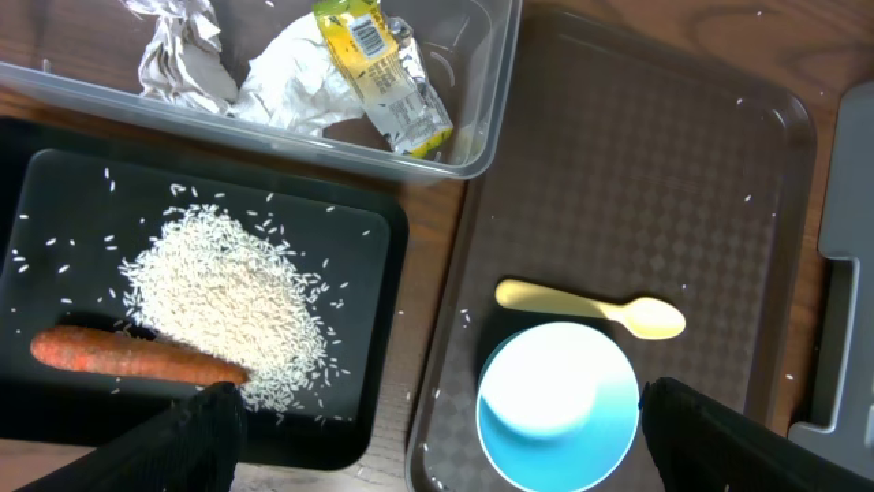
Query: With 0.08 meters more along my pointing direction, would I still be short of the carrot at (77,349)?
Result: Yes
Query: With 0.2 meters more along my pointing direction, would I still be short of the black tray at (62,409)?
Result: No
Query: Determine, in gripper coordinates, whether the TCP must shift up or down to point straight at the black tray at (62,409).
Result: Go down.
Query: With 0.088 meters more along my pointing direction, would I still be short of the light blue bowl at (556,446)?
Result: Yes
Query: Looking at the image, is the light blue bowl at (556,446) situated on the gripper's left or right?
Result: I'm going with right.
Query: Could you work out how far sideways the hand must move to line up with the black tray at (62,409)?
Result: Probably 25.4 centimeters left.
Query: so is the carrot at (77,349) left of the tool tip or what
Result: Yes
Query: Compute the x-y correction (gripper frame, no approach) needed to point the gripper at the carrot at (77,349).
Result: It's 23.2 centimeters left and 11.0 centimeters down in the gripper's frame.
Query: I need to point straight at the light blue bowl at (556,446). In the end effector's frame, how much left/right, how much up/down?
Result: Go 9.1 centimeters right and 22.0 centimeters down.
